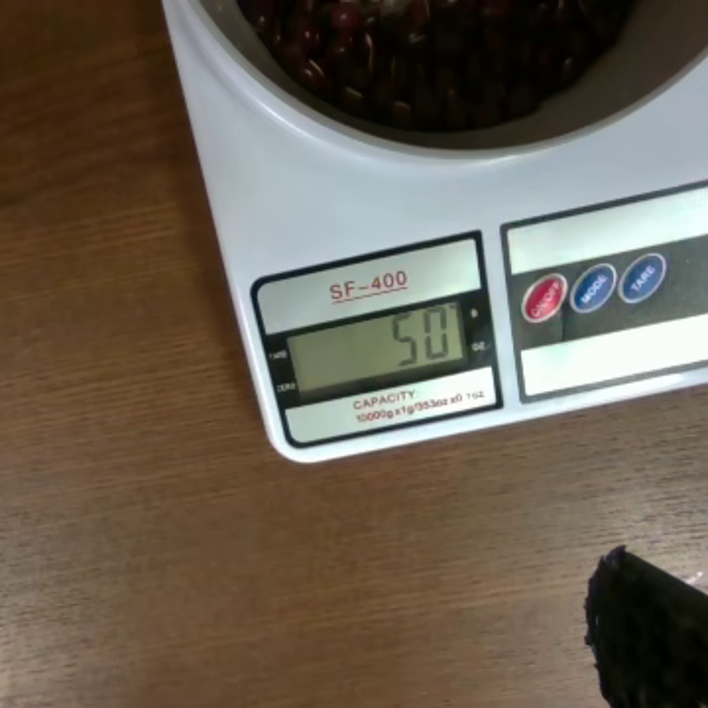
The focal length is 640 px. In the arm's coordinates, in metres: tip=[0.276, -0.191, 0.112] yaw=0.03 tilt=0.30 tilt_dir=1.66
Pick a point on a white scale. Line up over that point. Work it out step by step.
White scale: pixel (657, 337)
Going straight down, the gripper lands at: (306, 413)
Offset right in the picture ≈ 0.105 m
Offset up in the picture ≈ 0.025 m
Picture right, in the arm's axes = (cos(yaw), sin(yaw)) = (cos(0.03), sin(0.03)) = (1.000, 0.030)
Picture up, in the arm's axes = (-sin(yaw), cos(yaw)) = (-0.030, 1.000)
Move = offset right · picture right + offset up · picture up = 0.105 · (1.000, 0.030) + 0.025 · (-0.030, 1.000) = (0.104, 0.028) m
New position = tip + move = (0.276, -0.191) + (0.104, 0.028) = (0.380, -0.163) m
Length of the move = √(0.104² + 0.028²) = 0.108 m
Lined up already (within 0.02 m)? 0.108 ≥ 0.02, so no
